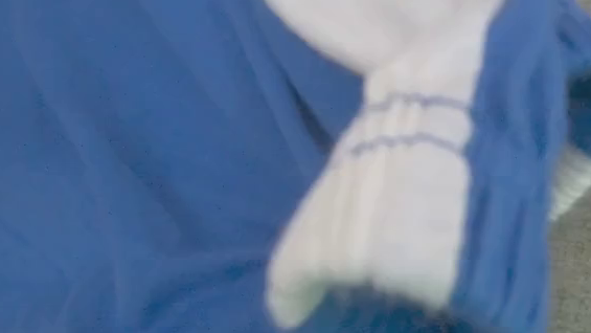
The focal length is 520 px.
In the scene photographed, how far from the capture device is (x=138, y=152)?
13.7cm

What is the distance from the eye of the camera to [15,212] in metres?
0.16

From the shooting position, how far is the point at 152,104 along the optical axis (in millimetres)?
138

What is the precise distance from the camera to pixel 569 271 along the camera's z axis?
0.289ft

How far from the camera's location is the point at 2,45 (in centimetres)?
17.3

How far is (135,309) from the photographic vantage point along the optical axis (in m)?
0.13
